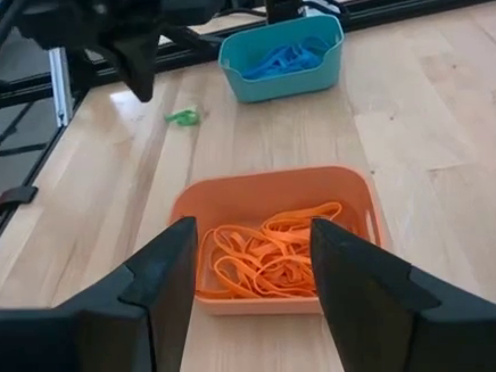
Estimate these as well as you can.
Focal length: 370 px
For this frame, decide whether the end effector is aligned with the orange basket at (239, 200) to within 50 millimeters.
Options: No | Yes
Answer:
No
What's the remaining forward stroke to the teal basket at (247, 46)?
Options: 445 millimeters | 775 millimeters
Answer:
445 millimeters
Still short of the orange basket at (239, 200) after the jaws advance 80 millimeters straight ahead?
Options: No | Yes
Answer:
Yes
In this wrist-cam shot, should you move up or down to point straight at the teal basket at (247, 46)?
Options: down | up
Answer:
up
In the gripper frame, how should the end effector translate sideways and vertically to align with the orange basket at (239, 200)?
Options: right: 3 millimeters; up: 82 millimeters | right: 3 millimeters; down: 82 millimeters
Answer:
right: 3 millimeters; down: 82 millimeters
